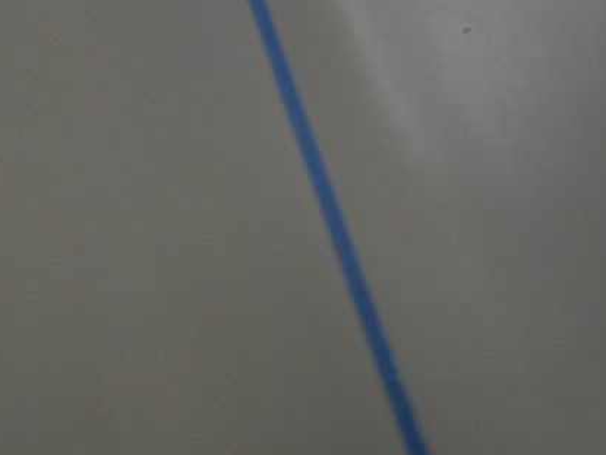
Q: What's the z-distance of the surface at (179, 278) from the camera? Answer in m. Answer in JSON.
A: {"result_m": 0.376}
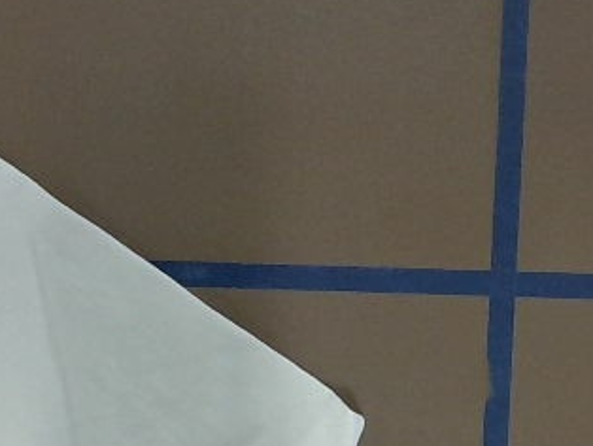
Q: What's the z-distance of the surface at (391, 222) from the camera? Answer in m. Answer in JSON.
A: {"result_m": 0.340}
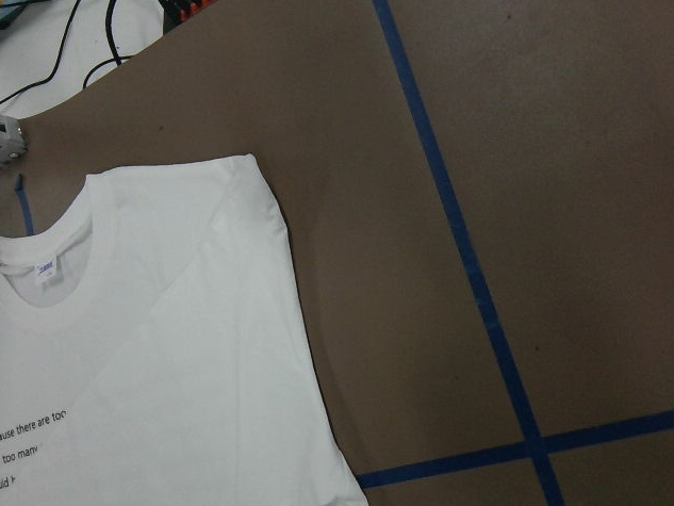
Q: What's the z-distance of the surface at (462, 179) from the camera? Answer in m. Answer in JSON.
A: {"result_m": 0.331}
